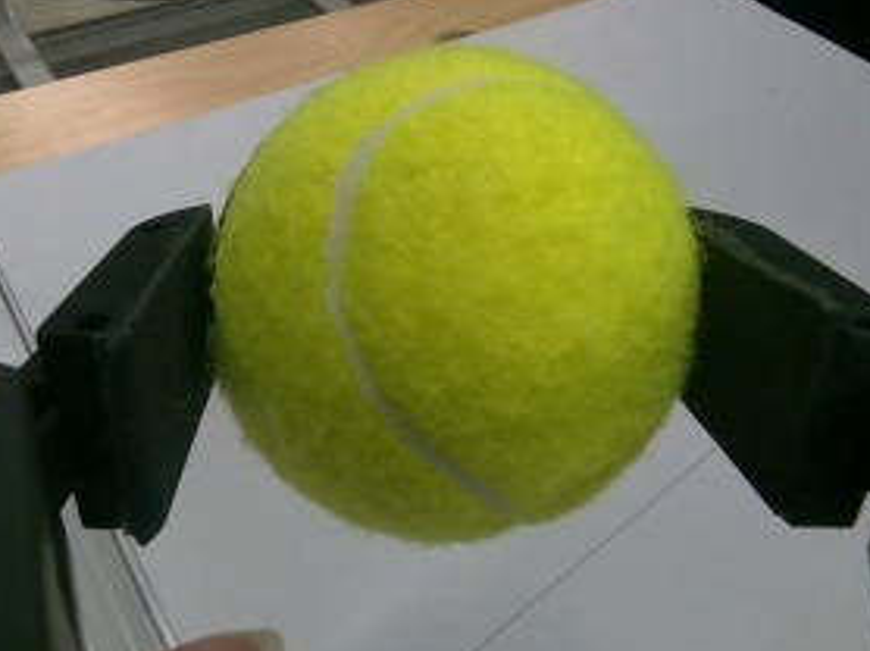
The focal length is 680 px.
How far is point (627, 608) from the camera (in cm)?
23.0
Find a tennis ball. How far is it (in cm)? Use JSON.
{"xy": [455, 251], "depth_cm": 7.9}
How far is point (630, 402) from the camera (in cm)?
8.7
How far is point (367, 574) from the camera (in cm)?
22.7
